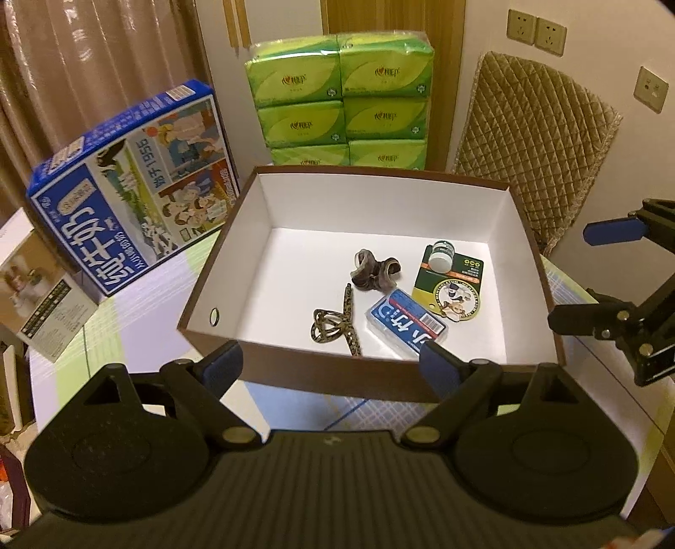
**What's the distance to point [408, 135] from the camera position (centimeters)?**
Maybe 47.3 centimeters.

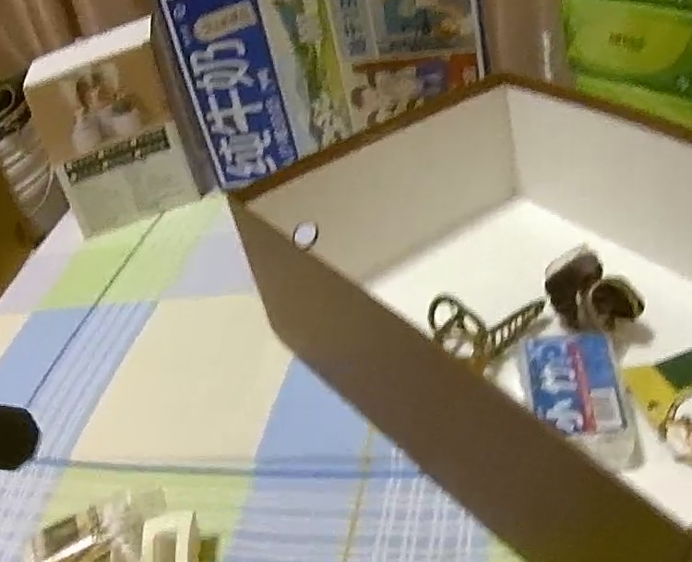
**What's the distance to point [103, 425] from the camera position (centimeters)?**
Maybe 47.1 centimeters.

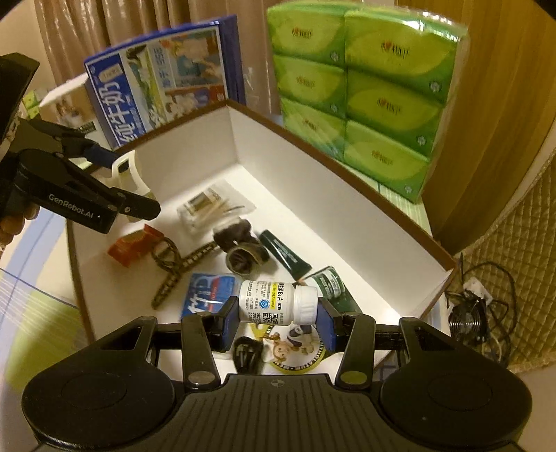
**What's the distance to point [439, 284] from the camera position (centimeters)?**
Maybe 17.2 centimeters.

